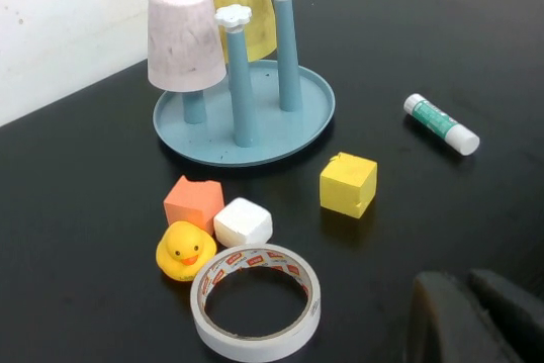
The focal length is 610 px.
Does the rubber duck fall inside the left half of the frame? Answer: yes
Would the rubber duck appear on the right or left if this photo were shown unmirrored? Answer: left
